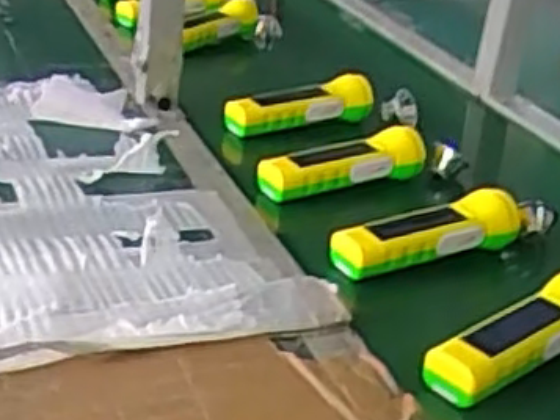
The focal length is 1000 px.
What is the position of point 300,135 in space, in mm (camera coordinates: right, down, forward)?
(19, -71, 962)

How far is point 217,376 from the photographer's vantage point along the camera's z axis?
0.632 metres

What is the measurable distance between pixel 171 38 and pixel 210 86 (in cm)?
22.2

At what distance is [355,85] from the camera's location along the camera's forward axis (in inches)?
37.18

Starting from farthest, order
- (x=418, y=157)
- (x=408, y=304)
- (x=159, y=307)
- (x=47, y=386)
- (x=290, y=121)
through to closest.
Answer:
(x=290, y=121) > (x=418, y=157) > (x=408, y=304) > (x=159, y=307) > (x=47, y=386)

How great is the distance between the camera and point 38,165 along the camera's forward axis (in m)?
0.842

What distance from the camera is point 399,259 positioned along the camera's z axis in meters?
0.749

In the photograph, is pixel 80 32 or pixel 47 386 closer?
pixel 47 386

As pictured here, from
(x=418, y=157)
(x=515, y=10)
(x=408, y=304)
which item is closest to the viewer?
(x=408, y=304)

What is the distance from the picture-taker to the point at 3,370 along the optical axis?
23.78 inches

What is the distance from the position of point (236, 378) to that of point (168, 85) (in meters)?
0.394

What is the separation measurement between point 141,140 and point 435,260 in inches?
10.53

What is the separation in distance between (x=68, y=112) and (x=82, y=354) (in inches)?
13.69

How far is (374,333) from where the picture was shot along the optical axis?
0.755 meters

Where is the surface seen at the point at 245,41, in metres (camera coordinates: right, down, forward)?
(-0.039, -0.191, 1.137)

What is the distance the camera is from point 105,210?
798mm

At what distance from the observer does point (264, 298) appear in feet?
2.256

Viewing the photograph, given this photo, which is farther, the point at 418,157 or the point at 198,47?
the point at 198,47

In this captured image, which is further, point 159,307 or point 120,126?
point 120,126

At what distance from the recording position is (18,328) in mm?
639

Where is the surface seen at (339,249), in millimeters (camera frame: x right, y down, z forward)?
(44, 30, 746)

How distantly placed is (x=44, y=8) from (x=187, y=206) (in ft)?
1.446

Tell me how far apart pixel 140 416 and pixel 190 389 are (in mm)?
41
